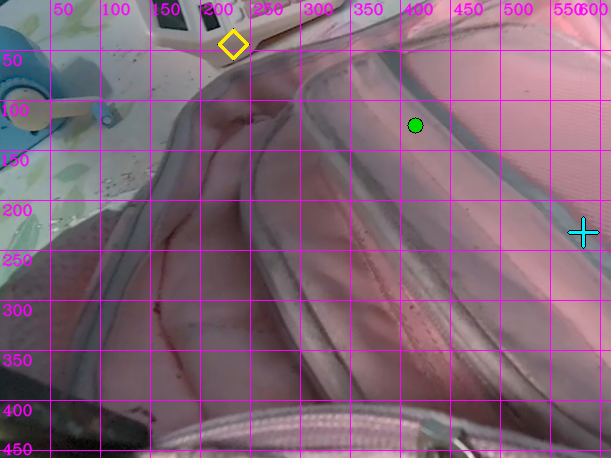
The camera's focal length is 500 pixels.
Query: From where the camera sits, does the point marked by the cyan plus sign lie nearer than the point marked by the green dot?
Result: yes
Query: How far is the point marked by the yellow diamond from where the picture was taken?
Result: Close to 0.416 meters.
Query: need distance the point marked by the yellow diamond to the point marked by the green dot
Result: Just about 0.249 meters.
